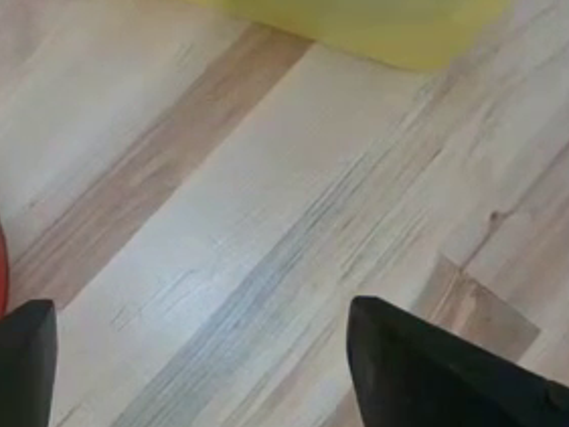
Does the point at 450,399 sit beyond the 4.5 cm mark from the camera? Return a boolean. True
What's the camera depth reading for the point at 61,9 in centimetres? Around 28.3 cm.
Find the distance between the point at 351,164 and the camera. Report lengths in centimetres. Around 26.3 cm.
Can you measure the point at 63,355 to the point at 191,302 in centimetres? Around 5.3 cm.
